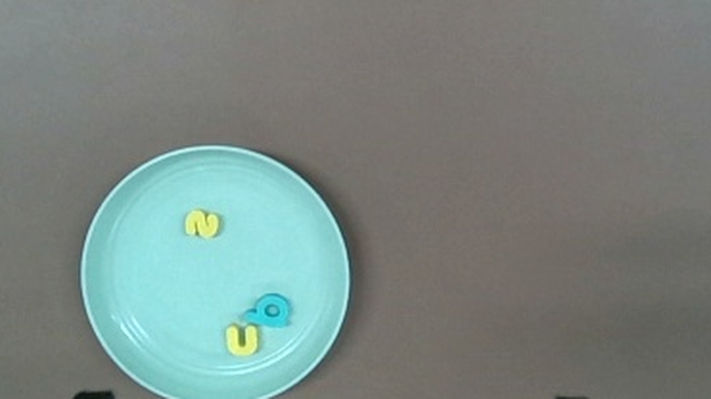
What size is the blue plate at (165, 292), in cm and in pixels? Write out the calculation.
Real size ≈ 20.1 cm
Edges: (120, 182), (310, 372)
Apparent size = √((310 − 120)² + (372 − 182)²) = 269 px
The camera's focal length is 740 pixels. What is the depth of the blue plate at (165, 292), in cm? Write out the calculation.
Distance = focal length × real size ÷ apparent size = 740 × 20.1 ÷ 269 = 55.3 cm
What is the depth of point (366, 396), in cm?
58.5
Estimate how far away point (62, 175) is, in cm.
56.6
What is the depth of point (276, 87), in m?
0.563
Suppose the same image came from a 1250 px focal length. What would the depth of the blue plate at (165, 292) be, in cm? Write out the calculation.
Distance = focal length × real size ÷ apparent size = 1250 × 20.1 ÷ 269 = 93.4 cm
